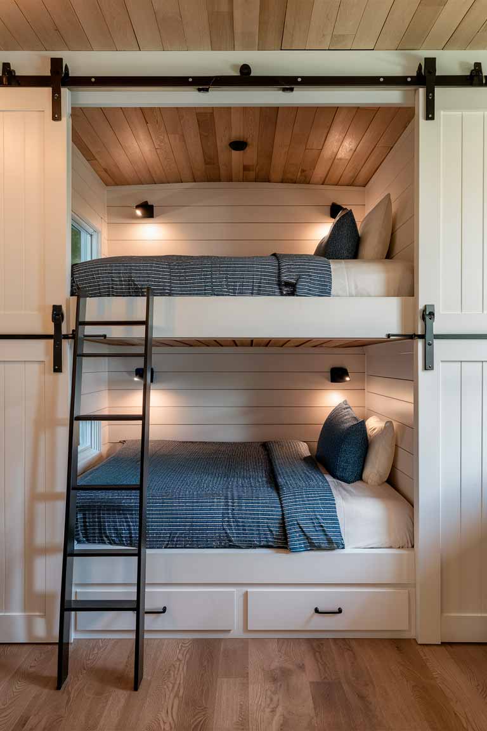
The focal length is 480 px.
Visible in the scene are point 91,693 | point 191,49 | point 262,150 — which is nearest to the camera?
point 91,693

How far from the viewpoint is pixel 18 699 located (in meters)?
1.99

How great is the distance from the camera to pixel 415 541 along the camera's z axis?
2457 mm

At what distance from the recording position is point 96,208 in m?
3.66

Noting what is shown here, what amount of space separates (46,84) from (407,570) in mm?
3012

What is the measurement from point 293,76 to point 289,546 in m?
2.32

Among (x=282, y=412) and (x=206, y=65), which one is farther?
(x=282, y=412)

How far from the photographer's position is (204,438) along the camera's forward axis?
3.90 metres

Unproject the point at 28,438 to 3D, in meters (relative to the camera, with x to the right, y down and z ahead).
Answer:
(-1.09, 0.37, 2.45)

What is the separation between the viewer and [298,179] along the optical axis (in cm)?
382

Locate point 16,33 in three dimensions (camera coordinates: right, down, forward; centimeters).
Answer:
(-106, -154, 225)

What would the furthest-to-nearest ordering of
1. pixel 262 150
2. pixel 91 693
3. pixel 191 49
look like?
1. pixel 262 150
2. pixel 191 49
3. pixel 91 693

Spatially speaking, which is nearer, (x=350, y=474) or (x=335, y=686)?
(x=335, y=686)

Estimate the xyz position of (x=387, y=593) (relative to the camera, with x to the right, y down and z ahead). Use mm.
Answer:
(720, 1138, 2418)

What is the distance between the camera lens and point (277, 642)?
2389 millimetres

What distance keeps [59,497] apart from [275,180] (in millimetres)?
2836

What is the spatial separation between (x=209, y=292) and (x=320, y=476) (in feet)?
3.85

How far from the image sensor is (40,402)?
2447mm

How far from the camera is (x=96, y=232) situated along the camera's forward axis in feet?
12.1

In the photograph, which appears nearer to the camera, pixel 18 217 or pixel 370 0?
pixel 370 0

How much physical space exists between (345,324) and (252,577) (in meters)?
1.35

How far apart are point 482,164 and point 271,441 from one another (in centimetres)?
232

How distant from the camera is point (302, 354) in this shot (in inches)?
153
